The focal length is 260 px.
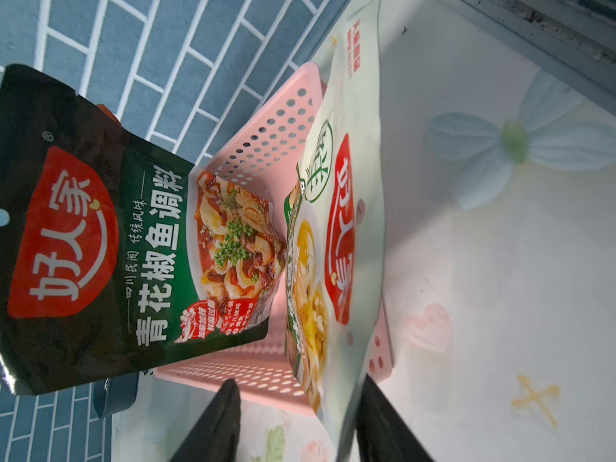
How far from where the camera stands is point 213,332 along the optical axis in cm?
25.8

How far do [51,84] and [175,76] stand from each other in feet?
0.644

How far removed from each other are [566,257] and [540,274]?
0.052ft

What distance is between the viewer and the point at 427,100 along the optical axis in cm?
24.5

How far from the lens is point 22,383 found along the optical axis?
0.137 metres

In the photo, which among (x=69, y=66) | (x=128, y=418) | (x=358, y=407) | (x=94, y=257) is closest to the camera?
(x=358, y=407)

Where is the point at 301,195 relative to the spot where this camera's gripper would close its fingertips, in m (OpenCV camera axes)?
(0.001, -0.077, 0.096)

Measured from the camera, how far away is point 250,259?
0.286m

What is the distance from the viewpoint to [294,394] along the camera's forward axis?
19.4cm

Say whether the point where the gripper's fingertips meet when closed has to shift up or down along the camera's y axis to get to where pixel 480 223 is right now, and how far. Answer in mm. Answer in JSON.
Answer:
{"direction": "up", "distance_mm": 58}

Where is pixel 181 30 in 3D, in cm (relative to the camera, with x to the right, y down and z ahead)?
(-15.3, -22.4, 30.8)

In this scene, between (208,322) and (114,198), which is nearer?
(114,198)

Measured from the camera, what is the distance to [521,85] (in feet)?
0.659

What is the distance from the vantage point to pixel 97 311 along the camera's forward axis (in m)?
0.178

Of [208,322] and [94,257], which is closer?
[94,257]

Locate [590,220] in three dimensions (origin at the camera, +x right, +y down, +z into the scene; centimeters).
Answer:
(16.6, -0.5, 16.6)

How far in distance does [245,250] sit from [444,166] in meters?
0.204

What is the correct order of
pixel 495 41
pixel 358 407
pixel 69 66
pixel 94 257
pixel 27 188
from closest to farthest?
pixel 358 407
pixel 27 188
pixel 94 257
pixel 495 41
pixel 69 66

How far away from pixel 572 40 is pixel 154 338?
0.414 meters

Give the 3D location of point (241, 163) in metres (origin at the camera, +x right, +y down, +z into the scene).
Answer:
(-0.085, -0.080, 0.327)

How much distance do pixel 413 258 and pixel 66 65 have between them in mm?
427

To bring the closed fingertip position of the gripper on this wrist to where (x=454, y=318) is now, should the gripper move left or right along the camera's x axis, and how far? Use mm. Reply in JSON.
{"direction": "right", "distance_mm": 114}

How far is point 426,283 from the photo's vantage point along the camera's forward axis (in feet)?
0.712

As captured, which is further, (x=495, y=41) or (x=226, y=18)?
(x=226, y=18)

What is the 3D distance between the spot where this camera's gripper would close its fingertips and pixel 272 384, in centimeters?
14.9

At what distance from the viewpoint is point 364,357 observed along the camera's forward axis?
0.082 meters
